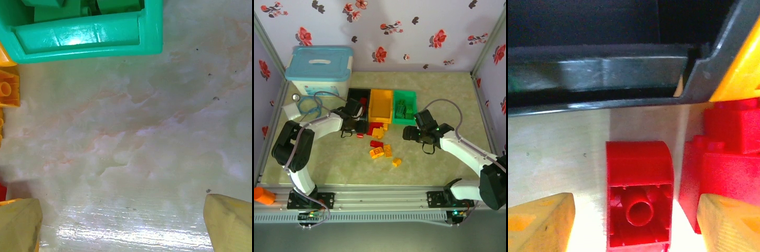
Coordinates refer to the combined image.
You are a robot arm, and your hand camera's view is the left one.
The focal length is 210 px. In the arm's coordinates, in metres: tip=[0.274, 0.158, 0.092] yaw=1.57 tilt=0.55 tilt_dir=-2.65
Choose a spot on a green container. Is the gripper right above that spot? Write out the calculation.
Green container: pixel (91, 37)
Where the gripper would land: (148, 173)
Gap right in the picture ≈ -0.030 m
Gap up in the picture ≈ 0.102 m
Picture right, in the arm's axes = (cos(yaw), sin(yaw)) = (cos(1.57), sin(1.57)) = (0.001, 1.000)
Picture up, in the arm's axes = (-sin(yaw), cos(yaw)) = (-1.000, 0.001)
Move = gap right * picture right + gap up * picture up = -0.030 * (0.001, 1.000) + 0.102 * (-1.000, 0.001) = (-0.102, -0.030) m
Goal = tip + move = (0.274, 0.158) + (-0.102, -0.030) = (0.172, 0.128) m
Distance to move = sqrt((-0.102)^2 + (-0.030)^2) = 0.106 m
Lined up (within 0.02 m)? 0.106 >= 0.02, so no
